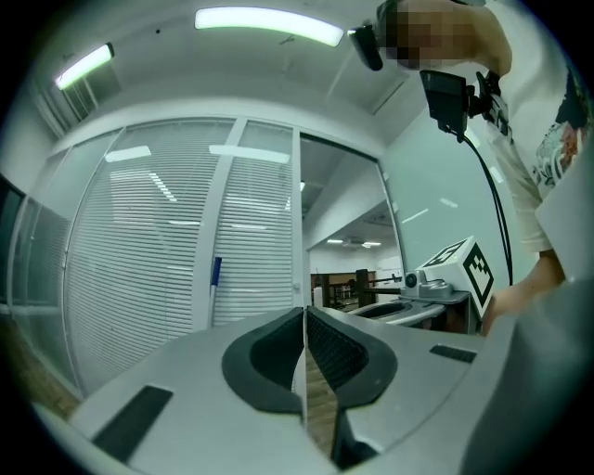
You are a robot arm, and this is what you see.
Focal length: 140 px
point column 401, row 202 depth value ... 107.3 centimeters
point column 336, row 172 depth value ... 308.3 centimeters
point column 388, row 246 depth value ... 504.5 centimeters
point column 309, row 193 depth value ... 385.5 centimeters
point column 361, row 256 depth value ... 525.6 centimeters
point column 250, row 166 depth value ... 82.7 centimeters
